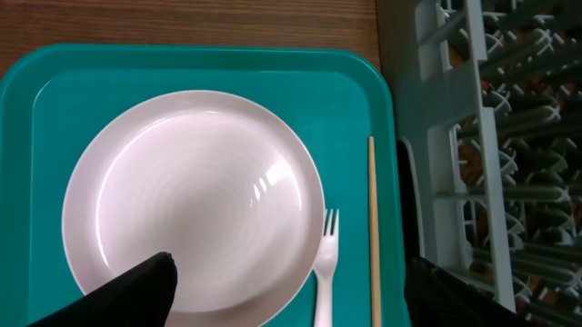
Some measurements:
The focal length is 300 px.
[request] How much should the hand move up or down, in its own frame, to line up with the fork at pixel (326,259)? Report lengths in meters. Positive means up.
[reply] -0.103
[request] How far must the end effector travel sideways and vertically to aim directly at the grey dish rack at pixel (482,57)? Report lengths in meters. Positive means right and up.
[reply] 0.114, 0.053
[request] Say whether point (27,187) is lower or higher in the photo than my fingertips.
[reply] higher
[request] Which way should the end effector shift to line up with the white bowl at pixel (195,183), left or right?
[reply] left
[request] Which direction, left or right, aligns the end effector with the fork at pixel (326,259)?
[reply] right
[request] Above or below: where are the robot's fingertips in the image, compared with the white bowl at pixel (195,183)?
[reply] below
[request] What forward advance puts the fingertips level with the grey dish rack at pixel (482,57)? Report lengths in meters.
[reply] 0.115
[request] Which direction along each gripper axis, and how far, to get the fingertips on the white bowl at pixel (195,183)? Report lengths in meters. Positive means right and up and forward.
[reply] -0.076, -0.043, 0.131
